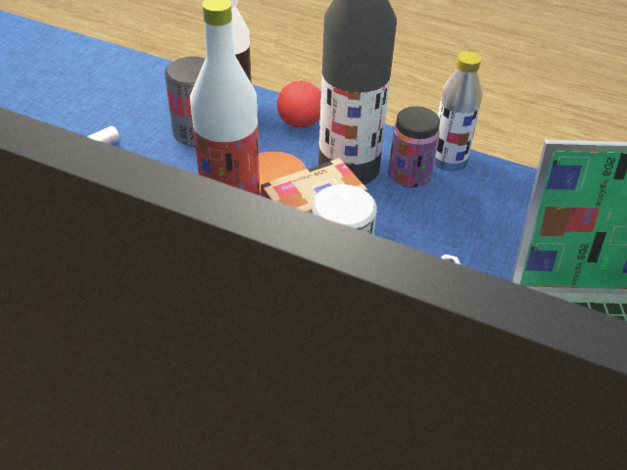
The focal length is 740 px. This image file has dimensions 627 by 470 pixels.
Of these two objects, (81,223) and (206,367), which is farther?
(206,367)

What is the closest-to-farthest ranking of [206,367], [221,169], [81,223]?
[81,223], [206,367], [221,169]

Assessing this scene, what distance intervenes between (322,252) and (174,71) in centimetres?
83.4

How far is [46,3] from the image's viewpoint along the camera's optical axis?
2.632 m

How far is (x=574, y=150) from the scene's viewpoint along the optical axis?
0.768 meters

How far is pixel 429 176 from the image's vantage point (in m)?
1.020

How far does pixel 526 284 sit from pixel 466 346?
67.5 cm

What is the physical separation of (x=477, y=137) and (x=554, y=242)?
53.46 inches

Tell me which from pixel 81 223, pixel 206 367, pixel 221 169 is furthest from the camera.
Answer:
pixel 221 169

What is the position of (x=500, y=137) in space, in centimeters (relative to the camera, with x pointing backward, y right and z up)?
(-215.2, 54.3, 28.4)

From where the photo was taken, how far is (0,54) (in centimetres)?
123.9

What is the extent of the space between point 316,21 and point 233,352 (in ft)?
7.990

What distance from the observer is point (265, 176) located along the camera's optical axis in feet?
3.381

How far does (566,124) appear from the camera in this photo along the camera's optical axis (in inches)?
86.80

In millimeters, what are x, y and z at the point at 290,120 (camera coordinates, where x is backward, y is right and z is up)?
(-1088, -34, 168)

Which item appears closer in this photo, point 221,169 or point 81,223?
point 81,223

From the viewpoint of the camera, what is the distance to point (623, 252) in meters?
0.846

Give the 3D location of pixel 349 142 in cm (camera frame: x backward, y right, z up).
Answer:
(-97.1, 4.7, 12.1)

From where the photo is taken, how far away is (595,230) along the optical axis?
2.716 feet

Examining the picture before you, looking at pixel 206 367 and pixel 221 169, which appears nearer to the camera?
pixel 206 367

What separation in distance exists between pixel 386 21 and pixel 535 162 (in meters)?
1.324

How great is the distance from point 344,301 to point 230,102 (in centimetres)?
60.7

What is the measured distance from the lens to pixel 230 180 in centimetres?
89.0
